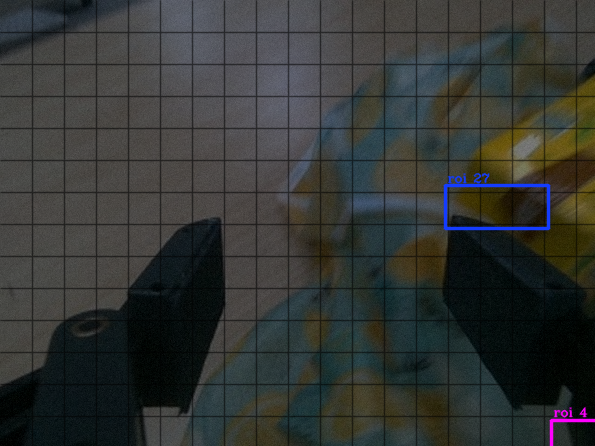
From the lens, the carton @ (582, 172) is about 4.7 inches away.
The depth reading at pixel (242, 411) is 5.9 inches.
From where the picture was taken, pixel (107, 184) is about 10.9 inches away.
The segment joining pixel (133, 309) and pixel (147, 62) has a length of 14.3 inches.
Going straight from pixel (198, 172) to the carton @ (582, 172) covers 8.7 inches.
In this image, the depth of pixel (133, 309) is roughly 2.7 inches.
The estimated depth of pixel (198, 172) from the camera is 11.0 inches.
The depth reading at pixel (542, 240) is 4.8 inches.
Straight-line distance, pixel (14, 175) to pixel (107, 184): 3.1 inches.
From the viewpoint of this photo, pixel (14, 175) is 11.5 inches away.
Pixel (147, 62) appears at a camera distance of 14.7 inches.
